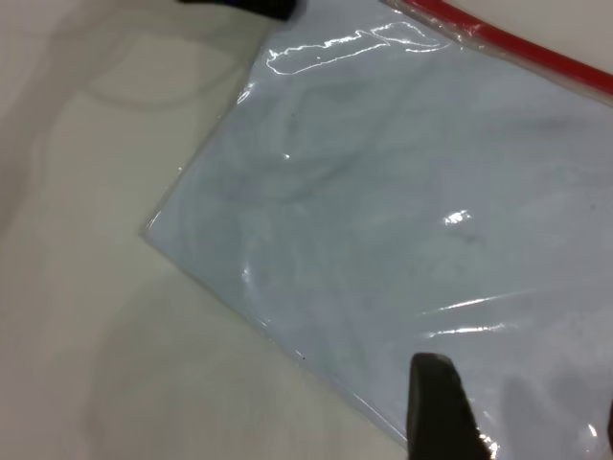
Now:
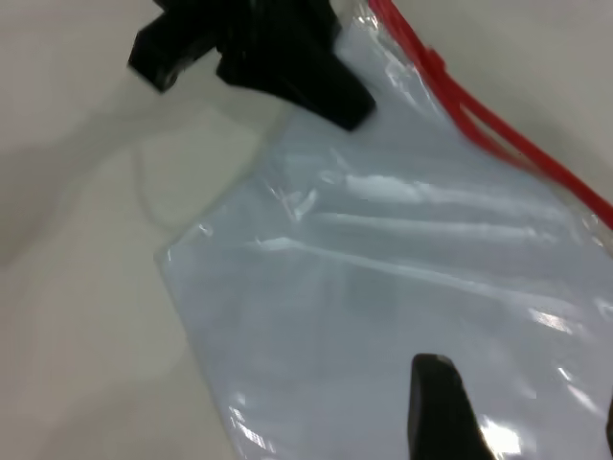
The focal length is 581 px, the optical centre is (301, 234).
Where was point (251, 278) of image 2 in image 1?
[231, 158]
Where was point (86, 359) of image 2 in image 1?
[109, 279]
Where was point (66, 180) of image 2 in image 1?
[22, 142]
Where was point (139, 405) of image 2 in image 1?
[174, 294]
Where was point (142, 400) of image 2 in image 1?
[174, 289]
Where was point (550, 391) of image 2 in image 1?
[505, 146]
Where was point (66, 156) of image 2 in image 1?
[13, 121]
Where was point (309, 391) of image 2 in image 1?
[315, 224]
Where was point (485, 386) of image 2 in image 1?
[454, 163]
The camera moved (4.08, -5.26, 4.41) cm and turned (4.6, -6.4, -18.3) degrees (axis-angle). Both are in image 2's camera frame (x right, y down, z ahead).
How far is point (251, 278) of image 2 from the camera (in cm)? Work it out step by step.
Same point in image 1: (231, 158)
Lens distortion: small
Corrected for the turn = (231, 158) rotated by (-4.6, 6.4, 18.3) degrees = (315, 197)
Disparity in y = 197 − 278 = -81 px
Pixels from centre = 197 − 234 = -37 px
Depth = (focal length × move down − pixels from centre × move ahead) / disparity = (581 × (-5.26) − (-37) × 4.41) / (-81) = (-3056.06 − (-163.17)) / (-81) = -2892.89 / (-81) = 35.7 cm
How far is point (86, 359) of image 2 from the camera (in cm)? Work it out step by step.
Same point in image 1: (109, 279)
Lens distortion: small
Corrected for the turn = (109, 279) rotated by (-4.6, 6.4, 18.3) degrees = (165, 272)
Disparity in y = 272 − 359 = -87 px
Pixels from centre = 272 − 234 = 38 px
Depth = (focal length × move down − pixels from centre × move ahead) / disparity = (581 × (-5.26) − 38 × 4.41) / (-87) = (-3056.06 − 167.58) / (-87) = -3223.64 / (-87) = 37.1 cm
